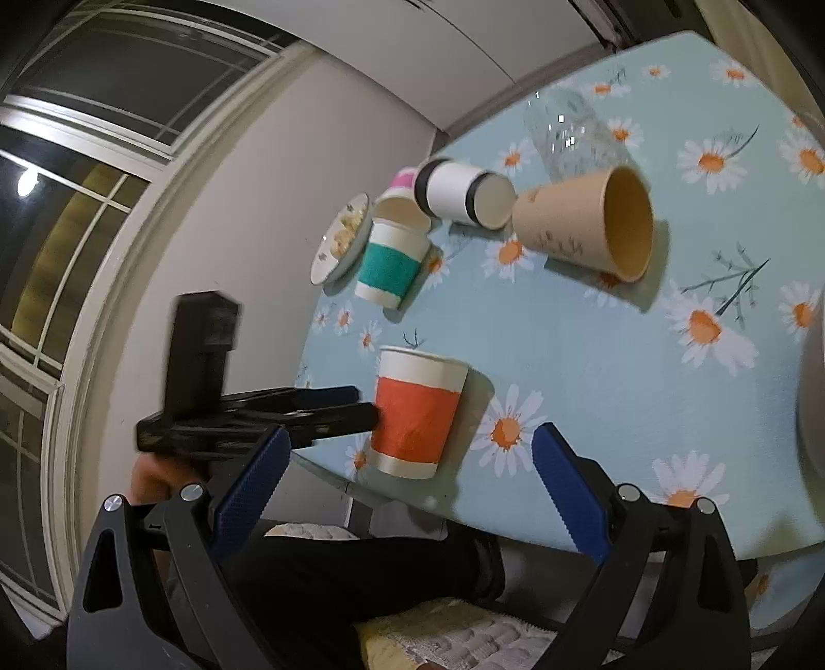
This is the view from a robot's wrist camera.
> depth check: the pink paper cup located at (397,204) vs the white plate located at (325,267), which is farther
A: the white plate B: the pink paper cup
A
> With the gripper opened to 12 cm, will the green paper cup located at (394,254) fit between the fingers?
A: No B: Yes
B
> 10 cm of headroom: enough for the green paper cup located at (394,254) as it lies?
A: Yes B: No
A
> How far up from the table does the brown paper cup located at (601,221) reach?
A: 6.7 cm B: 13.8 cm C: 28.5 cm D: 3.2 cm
A
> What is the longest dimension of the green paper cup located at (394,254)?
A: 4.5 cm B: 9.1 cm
B
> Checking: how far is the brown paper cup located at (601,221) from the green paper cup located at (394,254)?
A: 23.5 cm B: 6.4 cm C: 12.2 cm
A
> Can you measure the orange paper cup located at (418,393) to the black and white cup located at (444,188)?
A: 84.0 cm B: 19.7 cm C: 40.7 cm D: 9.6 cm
B
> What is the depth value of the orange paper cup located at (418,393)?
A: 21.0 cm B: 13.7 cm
A
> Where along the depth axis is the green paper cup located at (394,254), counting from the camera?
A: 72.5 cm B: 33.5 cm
B
